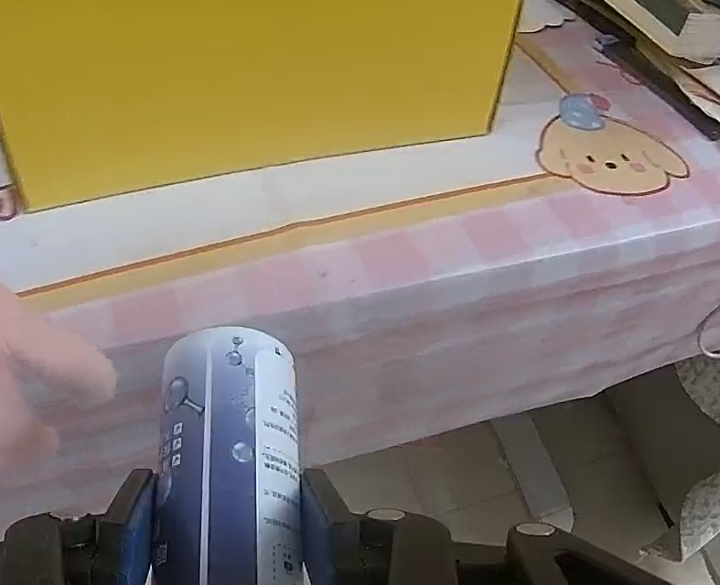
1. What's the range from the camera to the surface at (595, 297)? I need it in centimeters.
approximately 35.7 cm
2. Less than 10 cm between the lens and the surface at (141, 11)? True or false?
false
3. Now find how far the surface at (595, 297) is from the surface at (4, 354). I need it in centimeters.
approximately 29.6 cm
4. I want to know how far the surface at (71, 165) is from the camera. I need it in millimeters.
approximately 282 mm
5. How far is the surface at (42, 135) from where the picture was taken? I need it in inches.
approximately 10.3 in
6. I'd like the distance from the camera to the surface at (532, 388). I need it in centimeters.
approximately 41.4 cm
